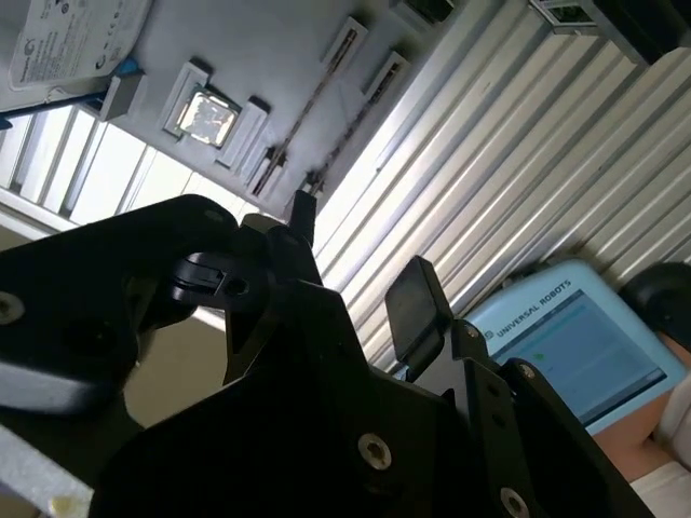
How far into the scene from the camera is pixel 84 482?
0.180 feet

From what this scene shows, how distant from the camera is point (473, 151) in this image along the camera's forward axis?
34.8cm

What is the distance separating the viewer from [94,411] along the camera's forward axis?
6.2 cm

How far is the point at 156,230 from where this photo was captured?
9.1 centimetres

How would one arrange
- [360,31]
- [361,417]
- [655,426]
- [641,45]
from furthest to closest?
[655,426] > [360,31] > [641,45] > [361,417]

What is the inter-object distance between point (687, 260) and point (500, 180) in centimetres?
21.4

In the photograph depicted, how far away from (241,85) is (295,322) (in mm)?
274

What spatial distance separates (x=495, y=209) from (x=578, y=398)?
23.5 cm

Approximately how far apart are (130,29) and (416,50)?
19.2 centimetres

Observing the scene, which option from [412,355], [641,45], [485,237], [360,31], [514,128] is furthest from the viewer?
[485,237]

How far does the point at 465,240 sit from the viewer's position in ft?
1.263

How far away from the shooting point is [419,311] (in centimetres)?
13.2

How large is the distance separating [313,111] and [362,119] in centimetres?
3.7

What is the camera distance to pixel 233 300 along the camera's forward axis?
0.101 meters

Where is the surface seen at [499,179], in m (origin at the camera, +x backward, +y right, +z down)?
(-0.358, 0.130, -0.066)

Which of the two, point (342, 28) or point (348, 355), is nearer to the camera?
point (348, 355)

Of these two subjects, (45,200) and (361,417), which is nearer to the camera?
(361,417)

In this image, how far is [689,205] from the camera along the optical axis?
14.86 inches

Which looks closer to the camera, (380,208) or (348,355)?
(348,355)

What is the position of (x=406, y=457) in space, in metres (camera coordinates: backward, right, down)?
(-0.064, 0.009, 0.030)

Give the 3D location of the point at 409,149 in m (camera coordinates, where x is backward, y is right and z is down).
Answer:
(-0.344, 0.052, -0.088)

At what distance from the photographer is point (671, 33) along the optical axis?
179mm

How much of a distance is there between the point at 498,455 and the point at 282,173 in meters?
0.297
